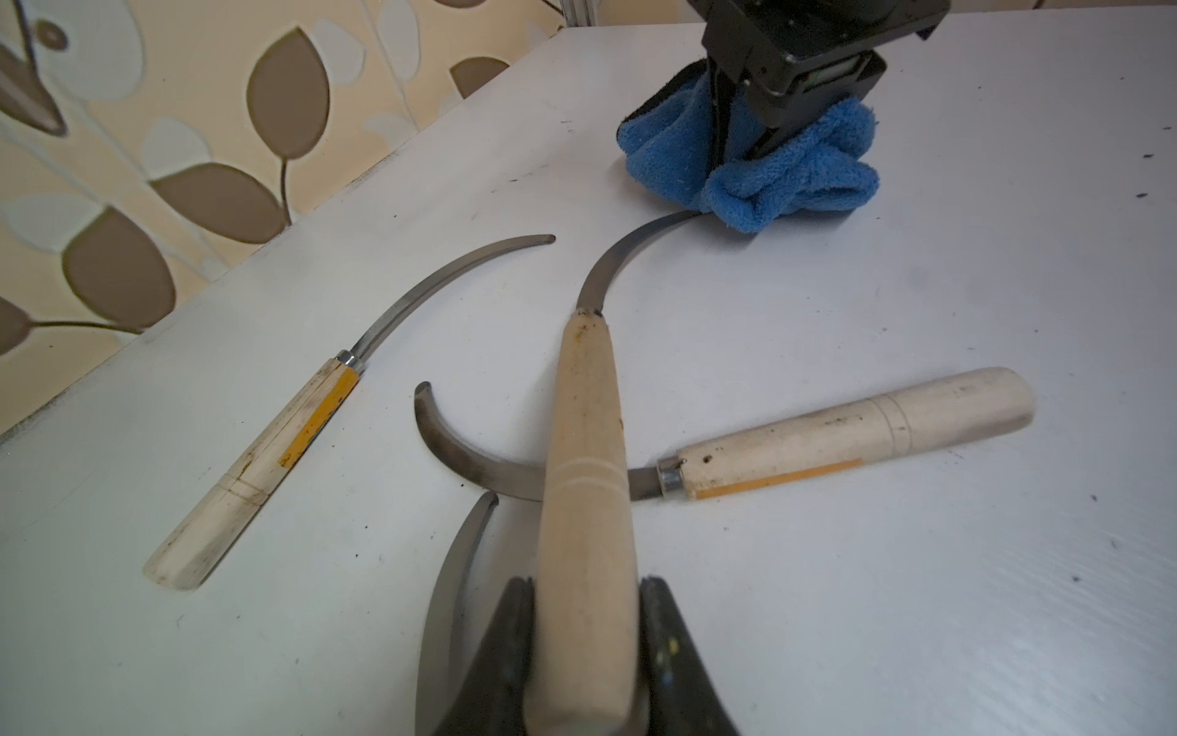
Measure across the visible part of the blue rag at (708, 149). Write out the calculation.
Real size ≈ 16.3 cm
Opposite edges: (616, 134), (878, 178)
Size in the image = √((878 - 616)² + (178 - 134)²) = 266 px
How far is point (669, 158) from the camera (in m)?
0.26
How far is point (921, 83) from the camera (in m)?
0.31
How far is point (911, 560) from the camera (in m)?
0.14
